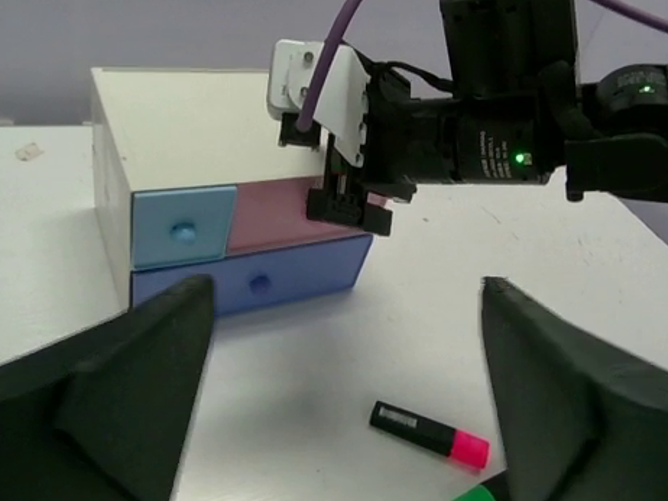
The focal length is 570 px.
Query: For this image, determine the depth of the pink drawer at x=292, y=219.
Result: about 49 cm
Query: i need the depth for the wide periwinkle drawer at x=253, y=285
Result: about 53 cm
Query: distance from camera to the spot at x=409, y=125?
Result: about 35 cm
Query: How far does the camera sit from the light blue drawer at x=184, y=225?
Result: about 44 cm
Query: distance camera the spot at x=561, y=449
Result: about 9 cm
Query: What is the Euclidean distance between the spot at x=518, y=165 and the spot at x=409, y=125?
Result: about 7 cm
